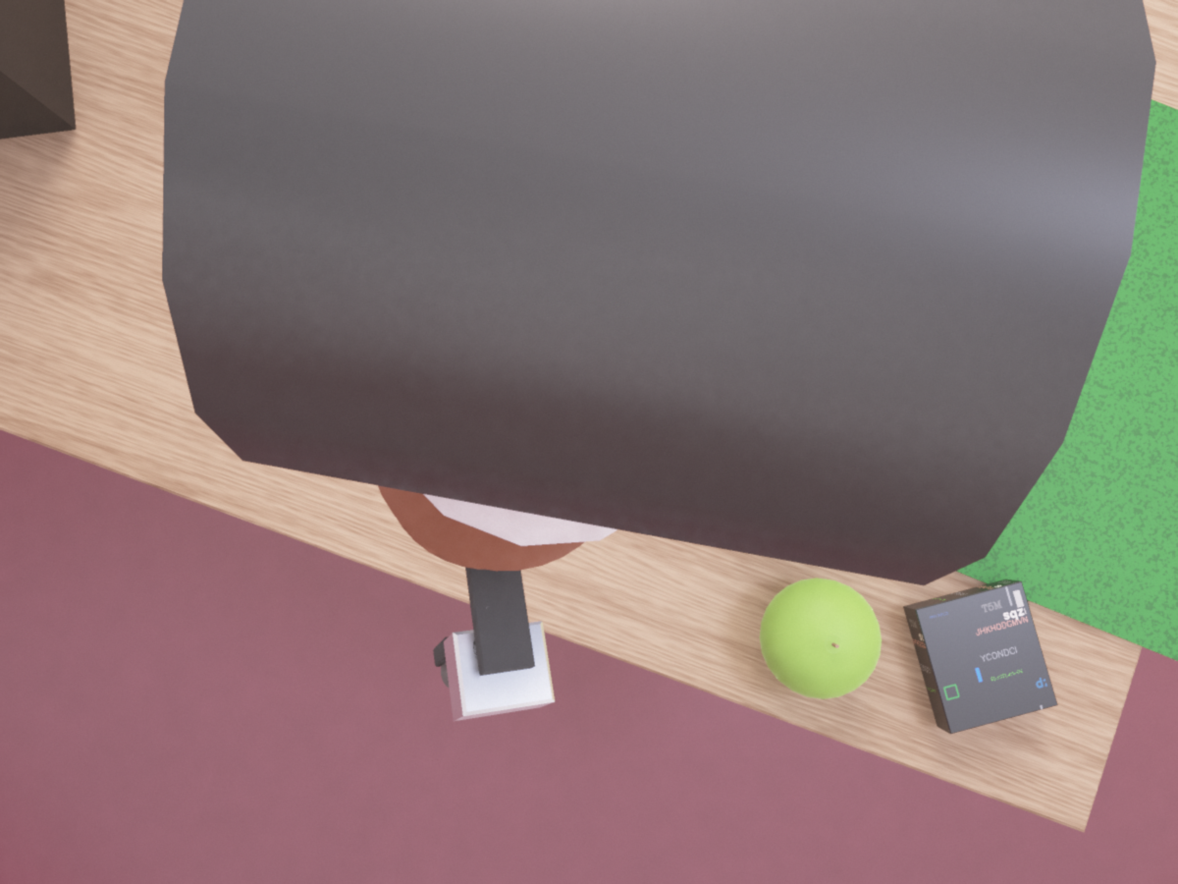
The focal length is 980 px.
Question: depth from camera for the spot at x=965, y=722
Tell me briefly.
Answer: The spot at x=965, y=722 sits about 67.4cm away.

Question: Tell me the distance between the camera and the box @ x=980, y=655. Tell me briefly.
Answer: Somewhere near 67.8cm.

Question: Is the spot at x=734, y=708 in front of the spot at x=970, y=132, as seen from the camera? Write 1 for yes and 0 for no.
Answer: 0

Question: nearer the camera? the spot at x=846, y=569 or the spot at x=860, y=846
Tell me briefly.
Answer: The spot at x=846, y=569 is closer to the camera.

